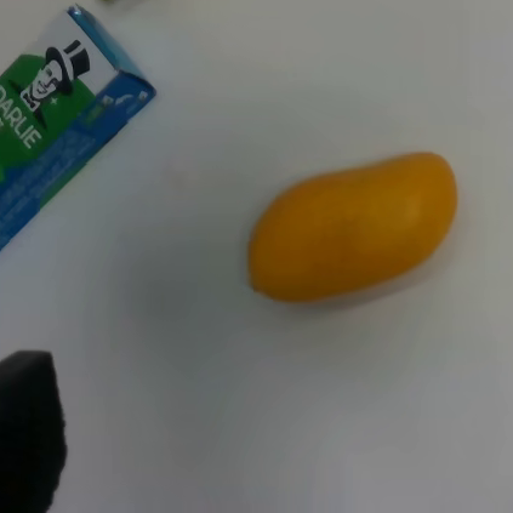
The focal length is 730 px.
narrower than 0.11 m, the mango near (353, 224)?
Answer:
yep
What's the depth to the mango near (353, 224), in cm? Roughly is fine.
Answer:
36 cm
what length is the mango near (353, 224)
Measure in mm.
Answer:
112 mm
